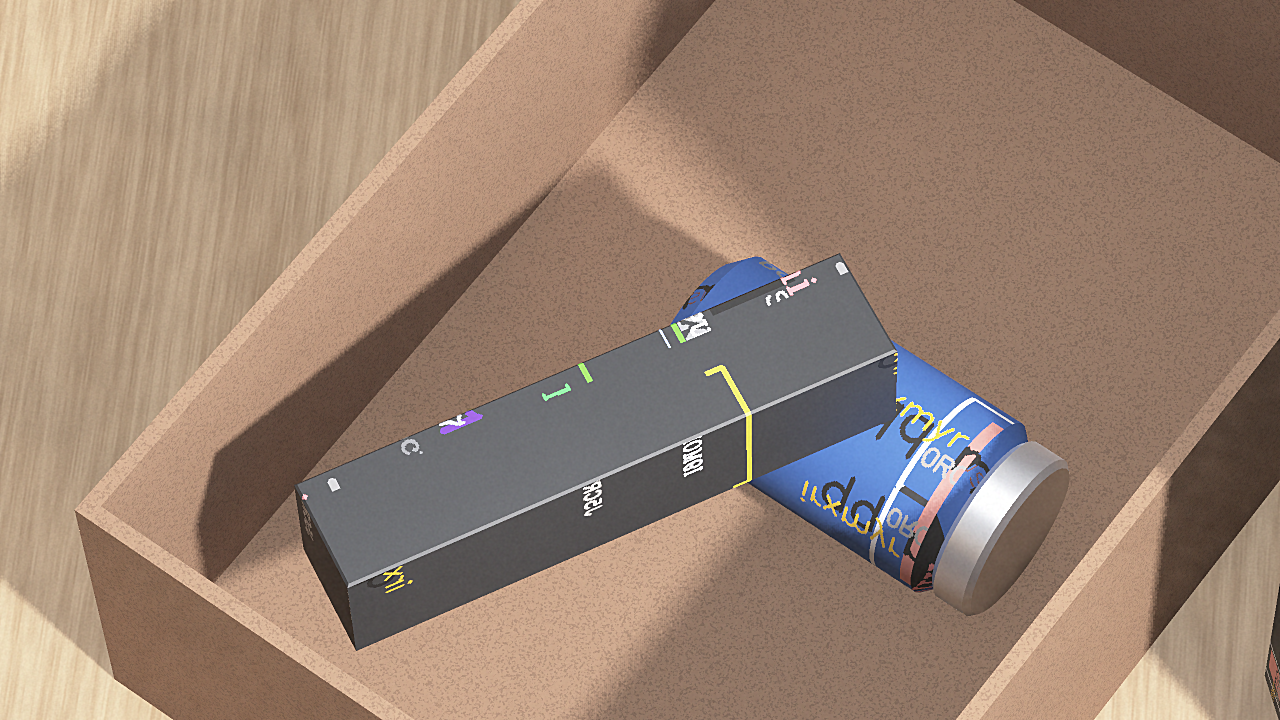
The box located at (x=597, y=451) sits 1.82 m from the camera.
The camera sees the surface at (x=1171, y=96) at a depth of 2.00 m.
The distance of the box located at (x=597, y=451) from the surface at (x=728, y=646) is about 0.11 m.
Measured from the camera, the surface at (x=702, y=224) is 1.98 m away.
The surface at (x=1093, y=632) sits 1.82 m from the camera.
